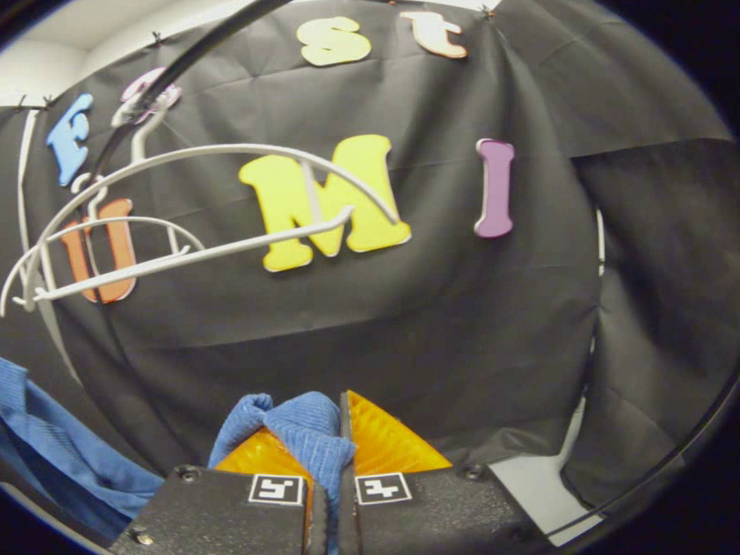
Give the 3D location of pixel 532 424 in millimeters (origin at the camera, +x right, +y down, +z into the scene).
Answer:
(689, 659, 913)

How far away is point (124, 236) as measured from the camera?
19.78 inches

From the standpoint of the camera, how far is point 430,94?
599 millimetres

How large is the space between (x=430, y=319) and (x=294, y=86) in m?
0.755

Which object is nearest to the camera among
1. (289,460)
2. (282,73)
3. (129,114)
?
(289,460)

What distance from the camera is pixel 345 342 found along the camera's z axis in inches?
28.62

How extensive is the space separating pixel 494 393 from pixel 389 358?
411 mm

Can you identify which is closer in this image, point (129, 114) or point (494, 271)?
point (129, 114)

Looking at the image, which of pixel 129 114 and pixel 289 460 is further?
pixel 129 114

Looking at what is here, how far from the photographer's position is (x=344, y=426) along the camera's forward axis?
3.80 inches

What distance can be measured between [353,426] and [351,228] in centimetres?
58.0

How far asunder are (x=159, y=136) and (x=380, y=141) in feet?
1.838

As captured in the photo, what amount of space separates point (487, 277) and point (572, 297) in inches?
13.32

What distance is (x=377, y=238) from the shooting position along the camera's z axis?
0.653 metres

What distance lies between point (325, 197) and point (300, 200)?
0.055 m

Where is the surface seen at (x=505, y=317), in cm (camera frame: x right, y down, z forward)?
(38.8, 12.4, 76.2)

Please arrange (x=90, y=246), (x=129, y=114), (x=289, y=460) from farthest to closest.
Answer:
(x=90, y=246) → (x=129, y=114) → (x=289, y=460)

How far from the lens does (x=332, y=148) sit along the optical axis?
0.596 meters

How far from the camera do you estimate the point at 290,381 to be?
71.3 cm

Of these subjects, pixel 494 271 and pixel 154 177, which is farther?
pixel 494 271

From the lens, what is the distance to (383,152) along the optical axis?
0.611m

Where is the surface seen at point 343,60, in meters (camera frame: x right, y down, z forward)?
(-0.041, -0.640, 0.558)

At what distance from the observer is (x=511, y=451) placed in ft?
3.133
